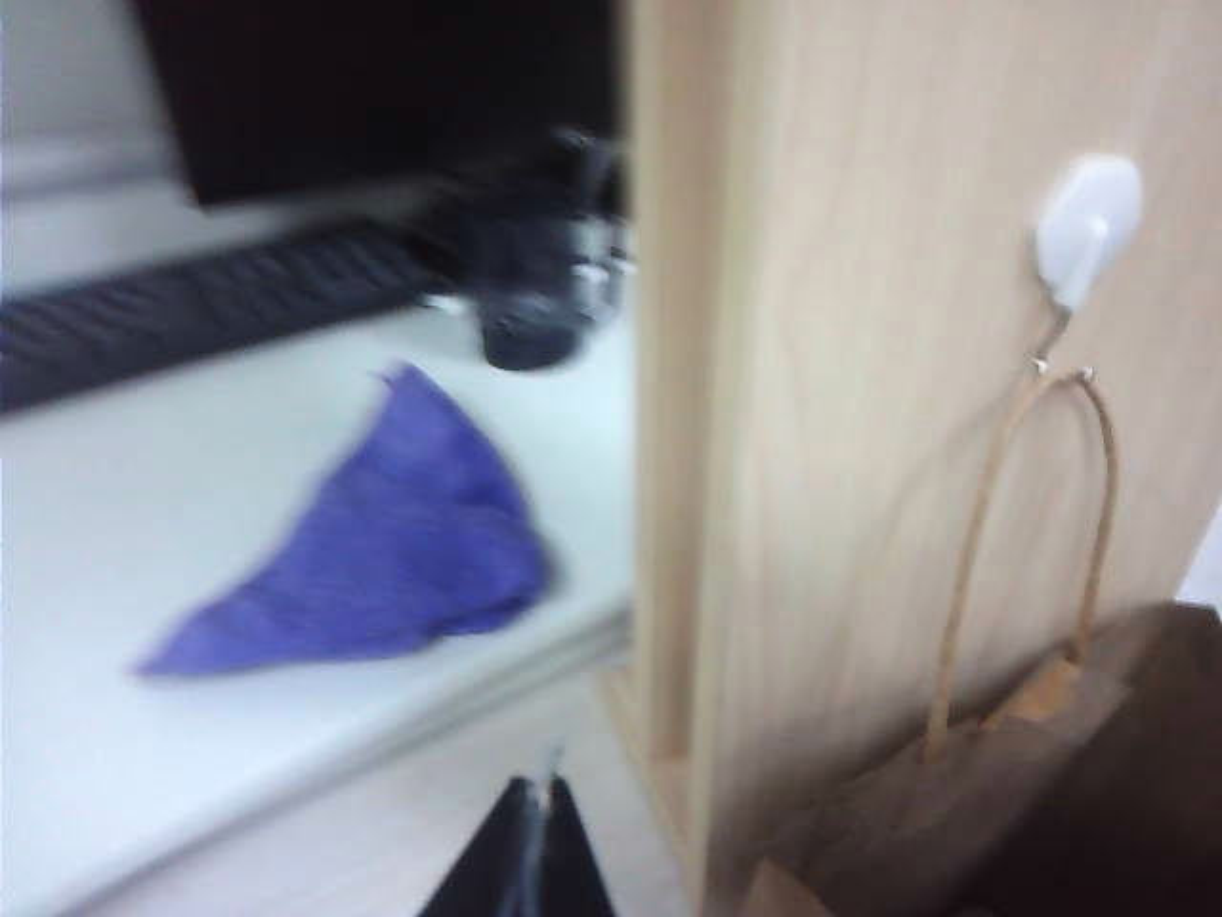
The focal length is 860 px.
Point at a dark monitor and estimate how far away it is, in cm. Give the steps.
Position in the image: (291, 94)
Endpoints: (167, 101), (615, 101)
Size in pixels = 615 - 167 = 448 px
Physical size ≈ 30.5 cm
Depth = focal length * physical size / size in pixels = 860 * 30.5 / 448 = 58.5 cm
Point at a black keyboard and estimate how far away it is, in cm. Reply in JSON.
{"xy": [125, 325], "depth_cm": 55.3}
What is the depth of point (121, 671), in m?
0.367
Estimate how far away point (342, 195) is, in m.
0.683
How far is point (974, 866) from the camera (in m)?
0.305
